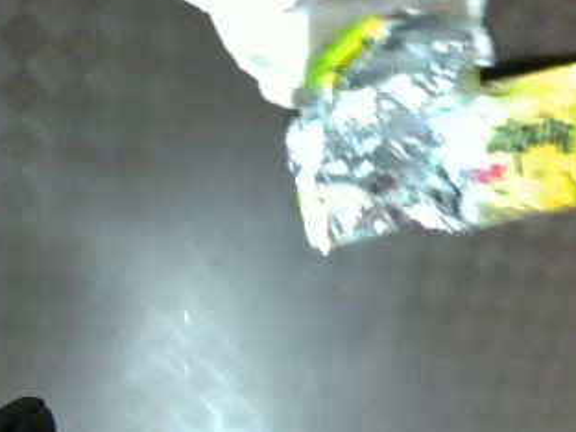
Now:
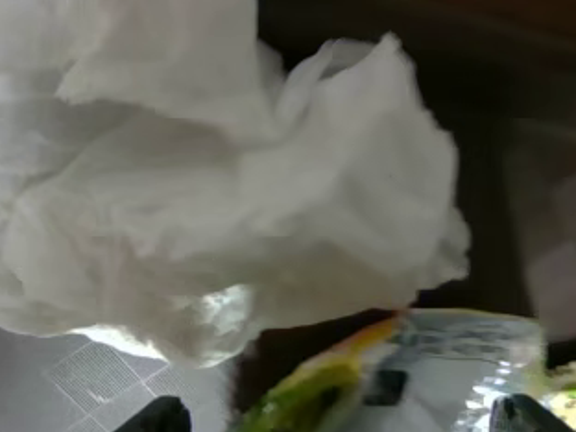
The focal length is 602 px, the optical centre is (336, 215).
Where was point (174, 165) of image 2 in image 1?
[360, 2]
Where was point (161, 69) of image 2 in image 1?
out of view
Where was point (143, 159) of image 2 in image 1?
[345, 1]
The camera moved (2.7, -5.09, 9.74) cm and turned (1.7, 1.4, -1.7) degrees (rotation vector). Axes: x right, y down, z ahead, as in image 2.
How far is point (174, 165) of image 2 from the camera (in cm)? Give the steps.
In image 1: (360, 2)
Lens distortion: small
Without the rotation = (360, 2) rotated by (-1.7, -1.4, 1.7) degrees = (351, 23)
Shift in x = 351 − 174 = 177 px
Pixels from centre = 351 − 336 = 15 px
Depth = (focal length × move right − pixels from centre × move ahead) ÷ shift = (602 × 2.7 − 15 × 9.74) ÷ 177 = (1625.4 − 146.1) ÷ 177 = 1479.3 ÷ 177 = 8.4 cm
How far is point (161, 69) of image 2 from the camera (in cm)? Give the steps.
In image 1: out of view, so can't triangulate
Depth by eye ≈ 7.5 cm
